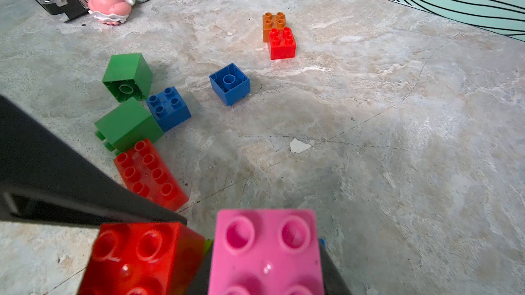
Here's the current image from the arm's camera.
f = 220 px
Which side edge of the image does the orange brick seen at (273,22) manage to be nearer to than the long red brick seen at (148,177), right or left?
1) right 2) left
1)
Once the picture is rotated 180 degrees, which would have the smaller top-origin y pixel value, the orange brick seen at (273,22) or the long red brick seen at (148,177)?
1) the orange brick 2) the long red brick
2)
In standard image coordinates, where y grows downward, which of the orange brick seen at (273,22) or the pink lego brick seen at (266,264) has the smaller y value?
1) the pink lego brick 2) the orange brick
2)
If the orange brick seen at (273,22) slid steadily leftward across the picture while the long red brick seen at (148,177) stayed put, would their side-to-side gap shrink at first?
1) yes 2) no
1)
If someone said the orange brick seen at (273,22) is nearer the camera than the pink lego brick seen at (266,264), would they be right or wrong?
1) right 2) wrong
2)
